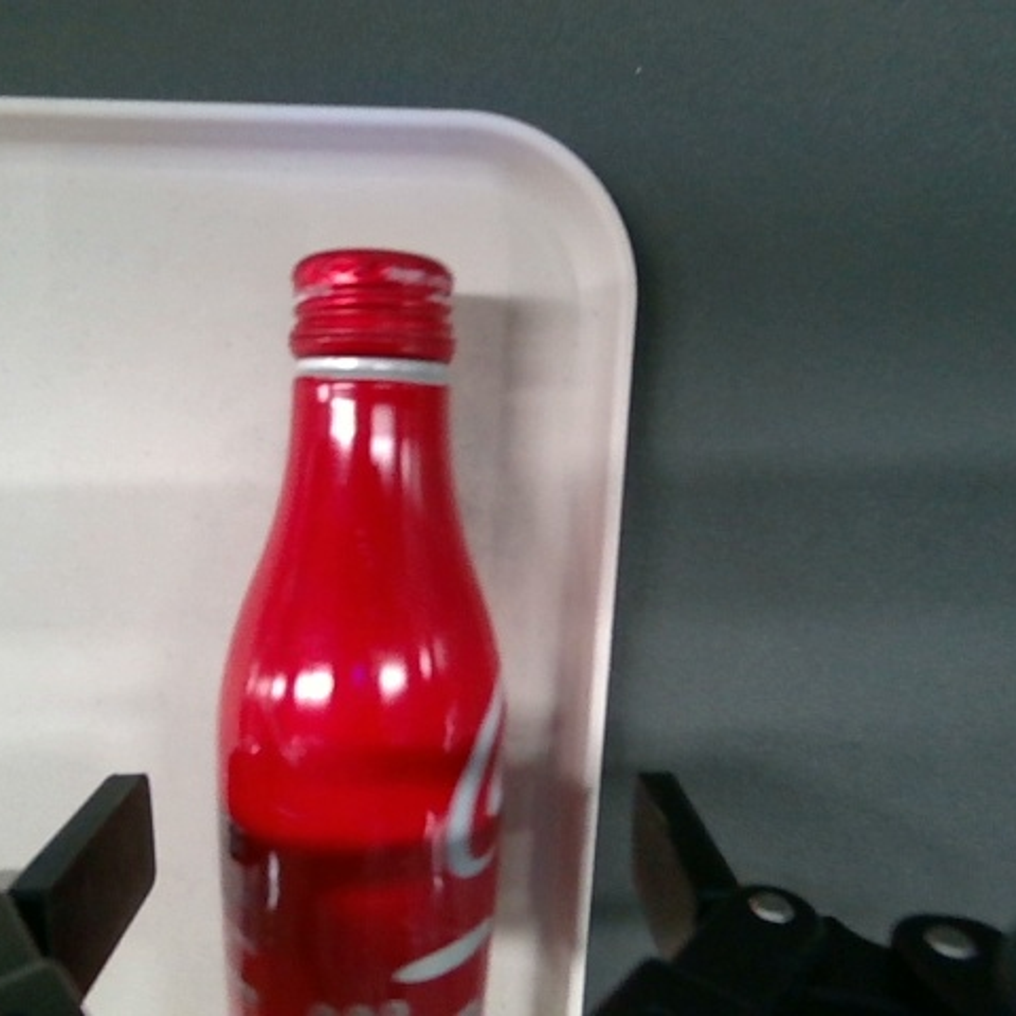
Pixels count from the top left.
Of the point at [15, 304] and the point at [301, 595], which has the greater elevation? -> the point at [301, 595]
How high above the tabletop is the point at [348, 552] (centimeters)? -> 3.9 cm
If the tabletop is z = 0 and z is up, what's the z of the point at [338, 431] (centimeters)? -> 3.6 cm
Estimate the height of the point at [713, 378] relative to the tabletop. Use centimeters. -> 0.0 cm
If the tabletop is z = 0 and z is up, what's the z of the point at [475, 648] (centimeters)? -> 3.3 cm
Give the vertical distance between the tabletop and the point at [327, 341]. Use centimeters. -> 3.4 cm
